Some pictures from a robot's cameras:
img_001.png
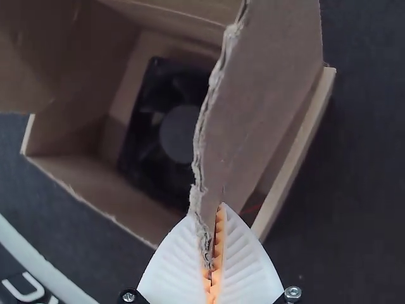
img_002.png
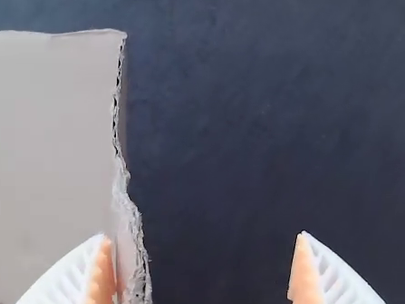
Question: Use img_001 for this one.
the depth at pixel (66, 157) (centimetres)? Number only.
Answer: 25.2

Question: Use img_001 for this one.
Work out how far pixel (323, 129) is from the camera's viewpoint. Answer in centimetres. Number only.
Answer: 23.9

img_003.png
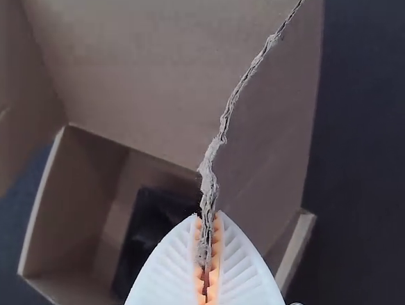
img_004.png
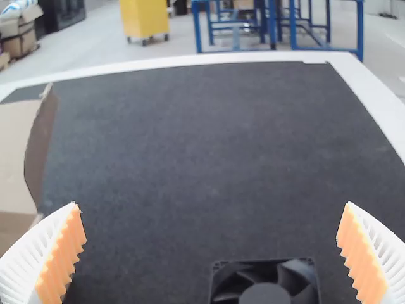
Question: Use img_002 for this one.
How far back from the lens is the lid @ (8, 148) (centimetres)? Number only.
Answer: 17.8

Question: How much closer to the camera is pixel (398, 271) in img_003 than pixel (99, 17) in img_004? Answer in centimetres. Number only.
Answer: 690.1

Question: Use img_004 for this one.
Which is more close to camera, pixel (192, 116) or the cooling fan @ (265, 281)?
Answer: cooling fan @ (265, 281)

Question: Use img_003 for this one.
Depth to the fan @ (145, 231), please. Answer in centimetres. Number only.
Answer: 27.5

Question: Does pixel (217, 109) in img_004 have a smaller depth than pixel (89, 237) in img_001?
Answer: Nope.

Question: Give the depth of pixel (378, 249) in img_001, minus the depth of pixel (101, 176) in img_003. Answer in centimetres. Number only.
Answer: -7.4

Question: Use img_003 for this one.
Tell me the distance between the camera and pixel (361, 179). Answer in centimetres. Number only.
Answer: 26.1

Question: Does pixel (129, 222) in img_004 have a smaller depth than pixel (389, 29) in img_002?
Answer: Nope.

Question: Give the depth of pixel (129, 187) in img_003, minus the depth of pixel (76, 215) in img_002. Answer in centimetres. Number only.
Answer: 14.5

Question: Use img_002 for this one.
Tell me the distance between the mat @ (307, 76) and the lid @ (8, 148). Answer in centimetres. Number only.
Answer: 19.2

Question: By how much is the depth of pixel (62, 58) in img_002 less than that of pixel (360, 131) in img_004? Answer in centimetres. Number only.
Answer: 38.8

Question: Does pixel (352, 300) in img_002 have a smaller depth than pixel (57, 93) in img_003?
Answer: Yep.

